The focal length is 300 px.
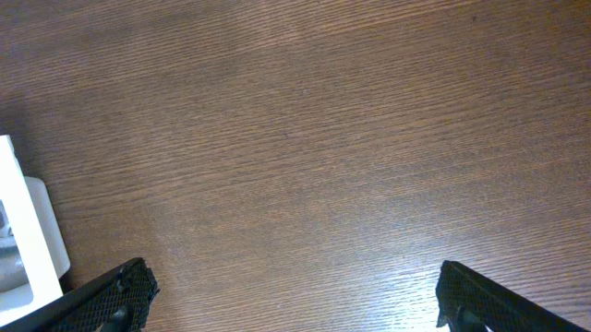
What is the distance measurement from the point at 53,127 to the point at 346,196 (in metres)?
0.27

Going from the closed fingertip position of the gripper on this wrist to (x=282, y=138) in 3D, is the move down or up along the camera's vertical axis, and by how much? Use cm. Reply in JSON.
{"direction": "up", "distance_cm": 5.7}

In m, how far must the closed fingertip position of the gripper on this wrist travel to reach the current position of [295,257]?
0.17

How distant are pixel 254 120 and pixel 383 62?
120mm

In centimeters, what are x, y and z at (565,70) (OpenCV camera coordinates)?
(22.2, -7.7, 24.2)

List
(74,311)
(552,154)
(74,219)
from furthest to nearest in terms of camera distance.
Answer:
(74,219), (552,154), (74,311)

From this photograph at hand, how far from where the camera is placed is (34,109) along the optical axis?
27.0 cm

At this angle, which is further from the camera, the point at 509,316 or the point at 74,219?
the point at 74,219

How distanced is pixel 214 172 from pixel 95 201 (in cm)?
11.2

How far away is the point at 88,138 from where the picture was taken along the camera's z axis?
0.27 metres

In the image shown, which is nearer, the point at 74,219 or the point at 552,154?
the point at 552,154

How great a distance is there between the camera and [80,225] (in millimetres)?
266

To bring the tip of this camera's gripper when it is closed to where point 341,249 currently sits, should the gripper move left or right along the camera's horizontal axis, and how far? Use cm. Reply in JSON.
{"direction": "right", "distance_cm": 4.1}

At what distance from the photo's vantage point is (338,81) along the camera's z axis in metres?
0.25

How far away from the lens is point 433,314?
0.24 meters

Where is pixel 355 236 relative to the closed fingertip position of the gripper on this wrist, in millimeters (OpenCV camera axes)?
(52, 25, 156)

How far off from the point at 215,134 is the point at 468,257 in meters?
0.24

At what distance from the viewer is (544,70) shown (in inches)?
9.55

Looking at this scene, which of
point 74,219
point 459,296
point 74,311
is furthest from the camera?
point 74,219

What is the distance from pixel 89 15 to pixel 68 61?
4.6cm

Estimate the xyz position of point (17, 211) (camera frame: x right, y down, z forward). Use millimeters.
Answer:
(-204, 35, 220)

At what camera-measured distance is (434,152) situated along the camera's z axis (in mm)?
247

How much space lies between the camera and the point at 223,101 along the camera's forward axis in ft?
0.85

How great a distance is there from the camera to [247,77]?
258 millimetres

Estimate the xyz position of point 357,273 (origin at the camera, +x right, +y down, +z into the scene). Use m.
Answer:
(0.054, 0.091, 0.250)

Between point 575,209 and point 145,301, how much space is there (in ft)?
1.02
